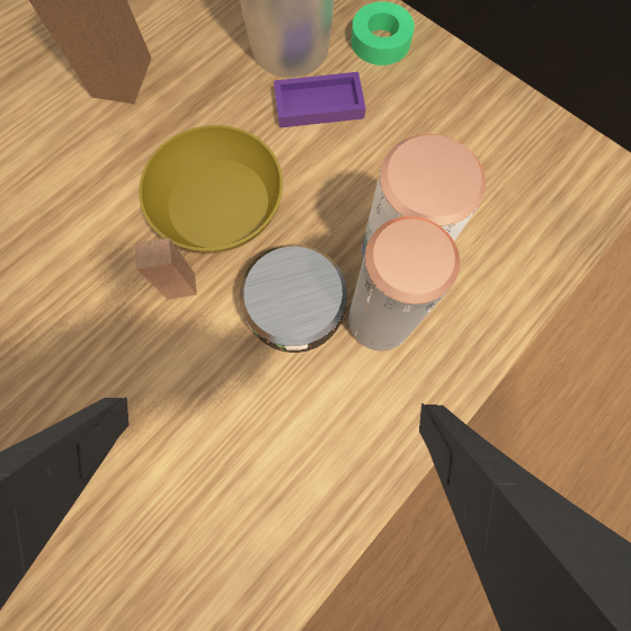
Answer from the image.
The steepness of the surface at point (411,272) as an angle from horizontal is 0 degrees.
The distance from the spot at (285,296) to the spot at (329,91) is 9 inches.
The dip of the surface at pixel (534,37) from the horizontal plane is 90 degrees.
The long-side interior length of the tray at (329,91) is 3 inches.
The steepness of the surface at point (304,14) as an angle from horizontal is 88 degrees.
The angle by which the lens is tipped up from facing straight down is 16 degrees.
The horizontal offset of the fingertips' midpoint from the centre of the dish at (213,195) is 8 inches.
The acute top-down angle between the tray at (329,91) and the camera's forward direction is 82 degrees.
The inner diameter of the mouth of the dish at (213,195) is 5 inches.
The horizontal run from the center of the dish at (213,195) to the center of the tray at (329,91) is 6 inches.
